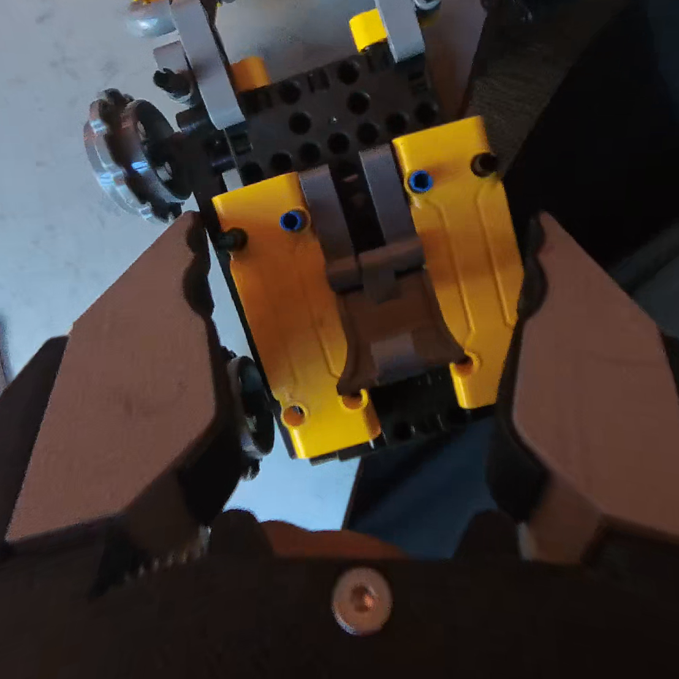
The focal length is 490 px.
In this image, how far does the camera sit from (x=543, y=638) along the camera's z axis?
0.052 metres

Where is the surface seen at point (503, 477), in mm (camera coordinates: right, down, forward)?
(25, 19, 77)

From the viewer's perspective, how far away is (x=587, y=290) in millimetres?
95

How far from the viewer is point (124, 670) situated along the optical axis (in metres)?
0.052

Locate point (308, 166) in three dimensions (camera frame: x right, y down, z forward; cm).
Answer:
(-0.8, -4.7, 12.6)

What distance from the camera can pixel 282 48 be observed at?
0.147m

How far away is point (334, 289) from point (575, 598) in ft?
0.271

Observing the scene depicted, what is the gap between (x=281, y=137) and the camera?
12.3 centimetres

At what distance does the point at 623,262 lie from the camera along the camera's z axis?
0.203 meters

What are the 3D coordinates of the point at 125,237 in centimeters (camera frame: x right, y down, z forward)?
(-7.5, -3.9, 17.7)

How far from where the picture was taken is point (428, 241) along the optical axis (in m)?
0.121

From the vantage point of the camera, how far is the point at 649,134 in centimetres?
19.6

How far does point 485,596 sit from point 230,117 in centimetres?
11.2

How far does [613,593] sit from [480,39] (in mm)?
144

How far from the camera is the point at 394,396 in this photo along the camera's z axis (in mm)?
138
